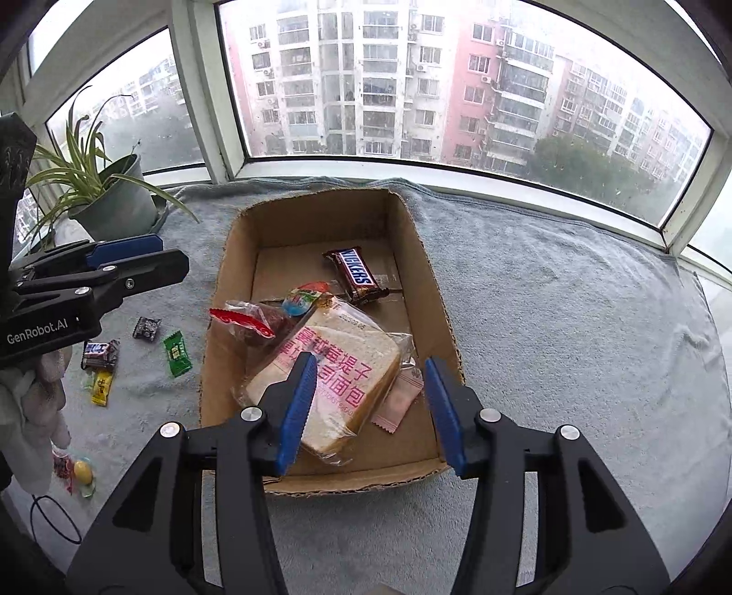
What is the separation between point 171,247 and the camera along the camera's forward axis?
327mm

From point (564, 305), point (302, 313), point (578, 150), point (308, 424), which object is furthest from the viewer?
point (578, 150)

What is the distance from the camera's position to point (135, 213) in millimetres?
306

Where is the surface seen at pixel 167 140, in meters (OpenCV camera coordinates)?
(-0.376, -0.280, 0.375)

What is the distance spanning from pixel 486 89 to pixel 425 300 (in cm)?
29.4

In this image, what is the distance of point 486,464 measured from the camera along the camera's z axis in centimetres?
6.1

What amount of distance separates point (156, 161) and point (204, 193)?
194mm

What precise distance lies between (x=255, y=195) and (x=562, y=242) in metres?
0.456

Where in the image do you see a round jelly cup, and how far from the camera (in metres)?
[302,295], 0.248 metres

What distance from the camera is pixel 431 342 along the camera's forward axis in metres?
0.213

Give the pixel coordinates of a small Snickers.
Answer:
(99, 353)

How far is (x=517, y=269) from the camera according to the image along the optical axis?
0.982ft

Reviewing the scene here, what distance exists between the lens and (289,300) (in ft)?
0.826

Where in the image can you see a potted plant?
(110, 202)

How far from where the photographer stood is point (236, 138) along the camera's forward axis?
36.5 centimetres

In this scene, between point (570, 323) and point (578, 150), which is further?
point (578, 150)

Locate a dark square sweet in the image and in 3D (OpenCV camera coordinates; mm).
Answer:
(148,327), at (-246, 43, 243)

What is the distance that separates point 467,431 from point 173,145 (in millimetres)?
591

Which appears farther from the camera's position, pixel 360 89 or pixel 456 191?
pixel 456 191

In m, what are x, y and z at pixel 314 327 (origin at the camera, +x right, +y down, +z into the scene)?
(-0.040, 0.029, 0.210)

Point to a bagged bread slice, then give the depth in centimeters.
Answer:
(339,371), 18.9 centimeters

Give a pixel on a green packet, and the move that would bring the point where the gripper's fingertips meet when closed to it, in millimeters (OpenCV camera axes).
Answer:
(176, 353), offset (-194, 28, 104)

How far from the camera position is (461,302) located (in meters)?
0.274
